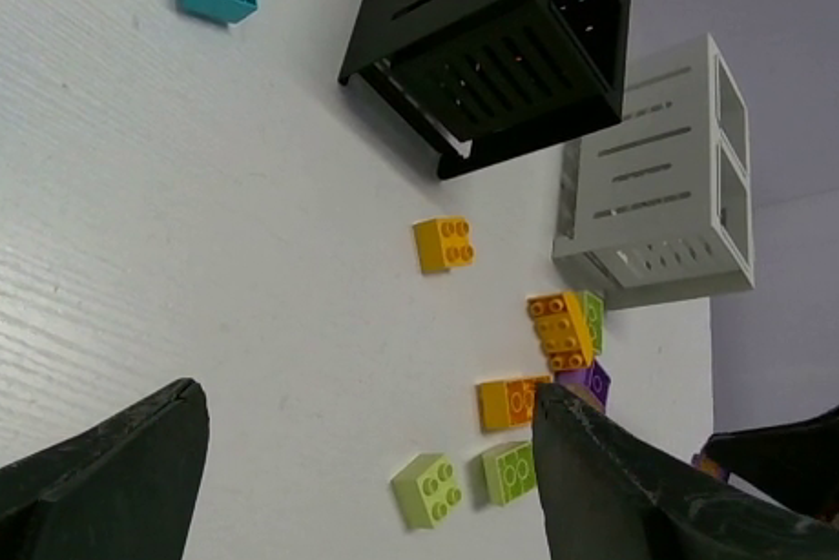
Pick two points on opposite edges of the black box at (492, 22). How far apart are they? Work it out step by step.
Physical size ≈ 16.0 cm
Edges: (361, 13), (626, 32)
Size in pixels = sqrt((626 - 361)^2 + (32 - 13)^2) = 266 px
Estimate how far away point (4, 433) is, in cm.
25.9
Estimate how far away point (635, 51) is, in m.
0.77
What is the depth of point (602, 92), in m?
0.39
